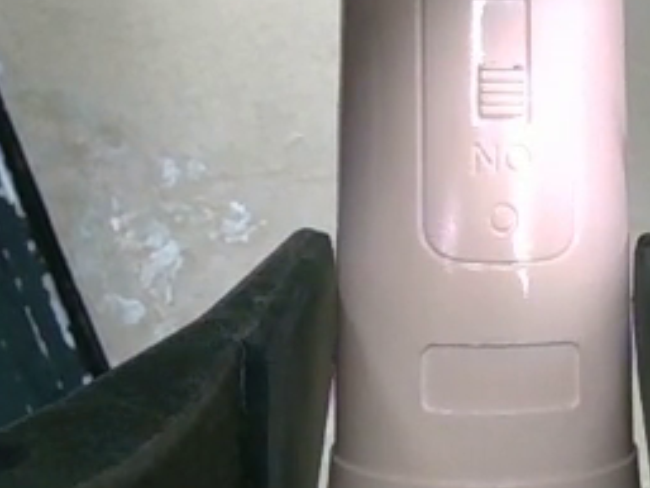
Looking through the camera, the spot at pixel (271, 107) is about 33.9 cm away.
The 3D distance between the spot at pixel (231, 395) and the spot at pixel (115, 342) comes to 26.6 cm.
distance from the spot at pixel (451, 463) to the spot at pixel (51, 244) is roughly 25.7 cm
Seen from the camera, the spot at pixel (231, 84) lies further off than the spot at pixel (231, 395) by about 24.3 cm.
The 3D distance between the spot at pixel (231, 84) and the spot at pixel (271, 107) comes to 1.4 cm.
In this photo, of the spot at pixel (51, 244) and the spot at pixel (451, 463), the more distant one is the spot at pixel (51, 244).
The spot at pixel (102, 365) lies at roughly 35.7 cm from the camera.
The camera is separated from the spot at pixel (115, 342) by 35.5 cm.
